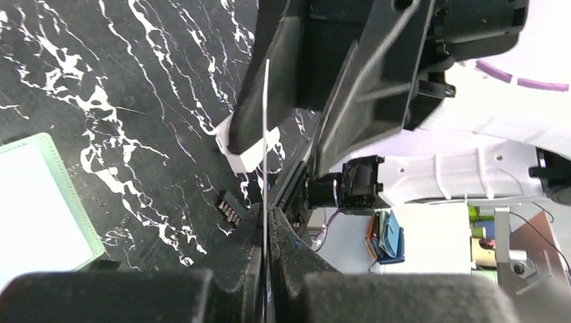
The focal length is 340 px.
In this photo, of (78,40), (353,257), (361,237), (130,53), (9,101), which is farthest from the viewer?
(361,237)

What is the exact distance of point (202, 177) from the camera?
1.269 ft

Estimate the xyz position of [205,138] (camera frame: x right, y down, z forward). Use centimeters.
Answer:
(-9.5, -2.7, 39.6)

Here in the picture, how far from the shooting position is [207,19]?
417 millimetres

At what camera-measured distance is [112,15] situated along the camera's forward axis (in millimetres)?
300

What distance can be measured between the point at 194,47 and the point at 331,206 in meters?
0.34

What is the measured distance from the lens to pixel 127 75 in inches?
12.18

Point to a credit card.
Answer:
(265, 136)

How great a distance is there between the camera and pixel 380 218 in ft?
3.12

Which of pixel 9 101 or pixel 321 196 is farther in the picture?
pixel 321 196

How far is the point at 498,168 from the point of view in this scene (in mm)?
406

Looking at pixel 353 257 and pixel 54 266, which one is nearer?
pixel 54 266

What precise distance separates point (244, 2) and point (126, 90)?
0.27 meters

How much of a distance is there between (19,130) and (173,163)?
0.14 m

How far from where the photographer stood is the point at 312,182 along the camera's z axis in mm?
602

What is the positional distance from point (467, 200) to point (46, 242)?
0.47m

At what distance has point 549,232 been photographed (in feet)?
2.97

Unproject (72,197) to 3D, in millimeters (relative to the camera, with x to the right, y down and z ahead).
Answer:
(-165, 28, 252)
